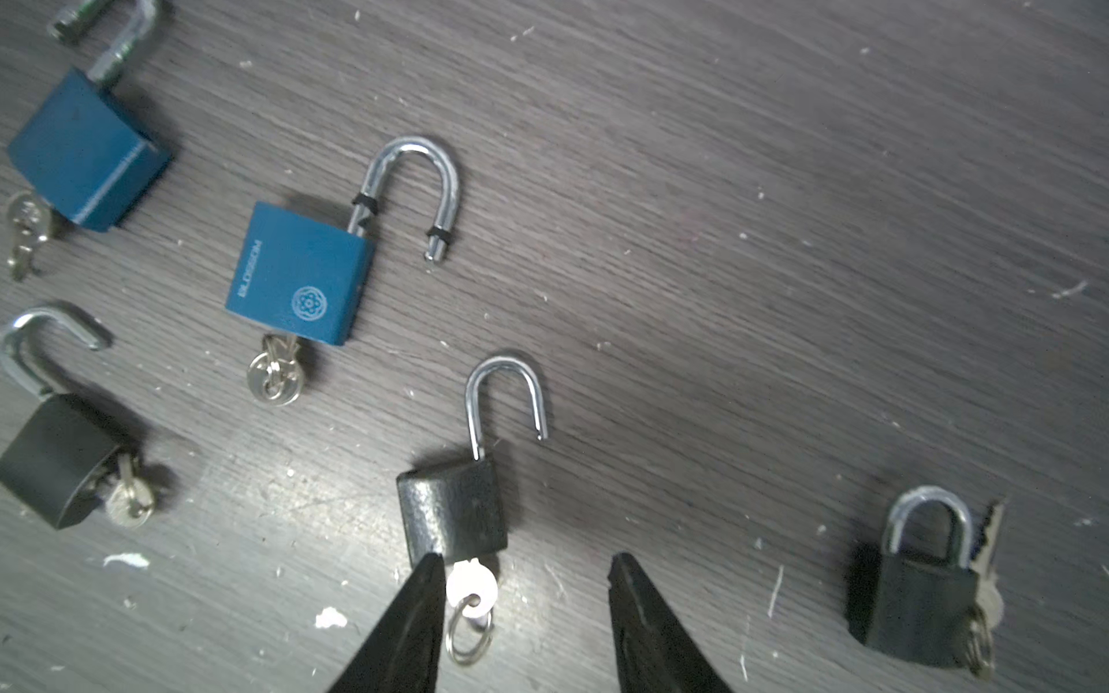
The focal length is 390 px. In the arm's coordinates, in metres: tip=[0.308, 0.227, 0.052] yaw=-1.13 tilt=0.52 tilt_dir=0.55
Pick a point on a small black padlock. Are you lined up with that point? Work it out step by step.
Small black padlock: at (452, 515)
Going straight down, the gripper lands at: (532, 512)
Gap right in the picture ≈ -0.025 m
Gap up in the picture ≈ 0.003 m
Picture right, in the arm's axes = (cos(yaw), sin(yaw)) = (cos(-1.13), sin(-1.13)) = (0.427, -0.904)
Picture up, in the arm's axes = (-sin(yaw), cos(yaw)) = (0.904, 0.427)
Move = gap right × picture right + gap up × picture up = -0.025 × (0.427, -0.904) + 0.003 × (0.904, 0.427) = (-0.008, 0.024) m
New position = tip + move = (0.308, 0.227) + (-0.008, 0.024) = (0.300, 0.251) m
Length of the move = √((-0.008)² + 0.024²) = 0.025 m
Lined up (within 0.02 m)? 0.025 ≥ 0.02, so no
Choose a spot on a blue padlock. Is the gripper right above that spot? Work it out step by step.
Blue padlock: at (84, 151)
Going straight down, the gripper lands at: (532, 512)
Gap right in the picture ≈ -0.143 m
Gap up in the picture ≈ 0.113 m
Picture right, in the arm's axes = (cos(yaw), sin(yaw)) = (cos(-1.13), sin(-1.13)) = (0.427, -0.904)
Picture up, in the arm's axes = (-sin(yaw), cos(yaw)) = (0.904, 0.427)
Move = gap right × picture right + gap up × picture up = -0.143 × (0.427, -0.904) + 0.113 × (0.904, 0.427) = (0.041, 0.178) m
New position = tip + move = (0.308, 0.227) + (0.041, 0.178) = (0.349, 0.405) m
Length of the move = √(0.041² + 0.178²) = 0.183 m
Lined up (within 0.02 m)? 0.183 ≥ 0.02, so no
